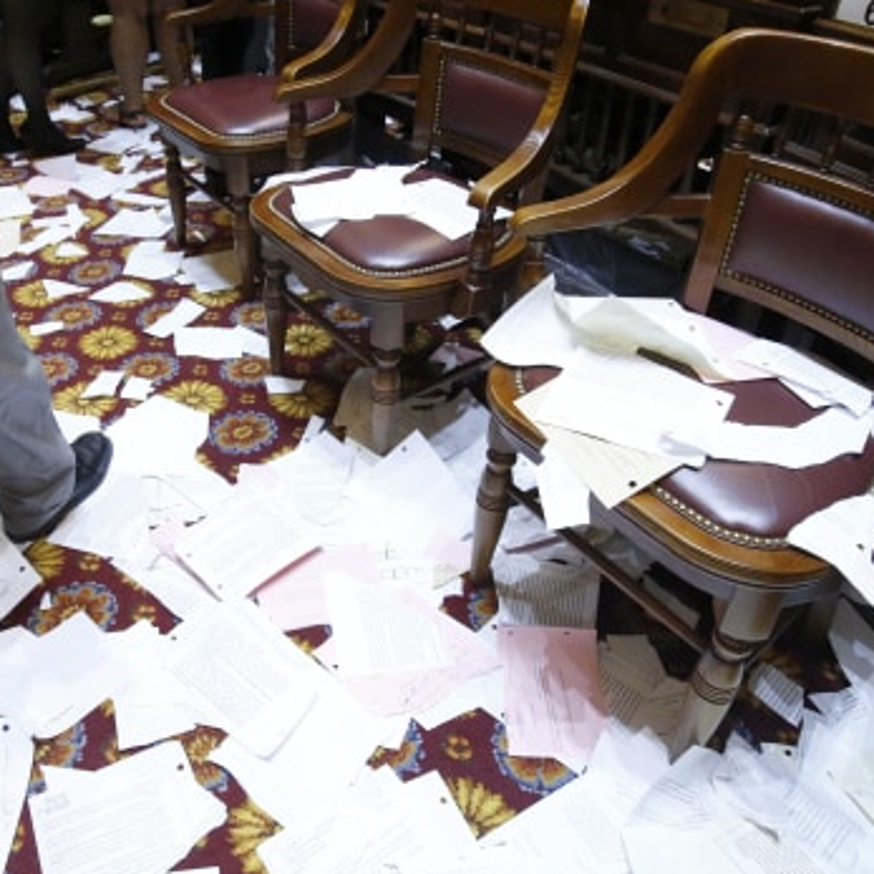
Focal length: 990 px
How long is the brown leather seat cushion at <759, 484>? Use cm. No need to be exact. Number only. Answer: 41
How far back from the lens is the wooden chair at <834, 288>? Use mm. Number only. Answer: 1284
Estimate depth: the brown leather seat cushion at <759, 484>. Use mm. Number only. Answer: 1132
